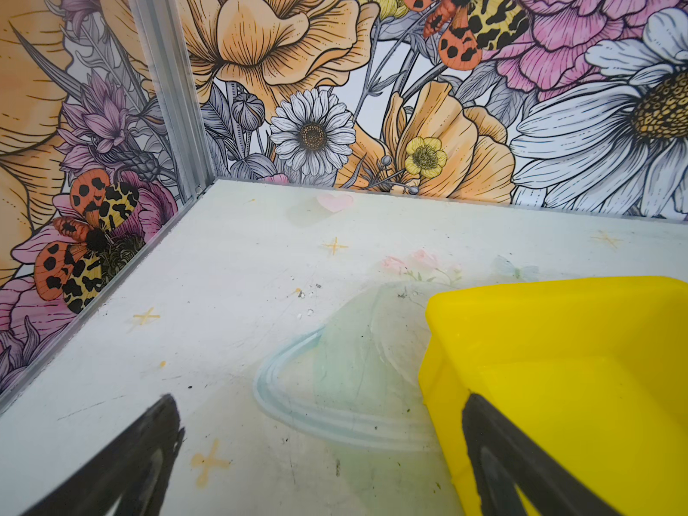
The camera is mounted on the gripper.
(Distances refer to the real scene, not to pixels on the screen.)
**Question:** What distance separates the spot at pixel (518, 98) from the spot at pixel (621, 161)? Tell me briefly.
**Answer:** About 165 millimeters.

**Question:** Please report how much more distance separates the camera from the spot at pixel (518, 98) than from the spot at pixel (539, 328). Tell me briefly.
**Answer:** It's 161 millimeters farther away.

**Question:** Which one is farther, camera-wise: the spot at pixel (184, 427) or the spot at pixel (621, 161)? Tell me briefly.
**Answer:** It's the spot at pixel (621, 161).

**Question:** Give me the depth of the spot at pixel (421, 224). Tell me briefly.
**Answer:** About 380 millimeters.

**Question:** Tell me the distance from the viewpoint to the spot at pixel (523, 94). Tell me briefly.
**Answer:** Somewhere near 372 millimeters.

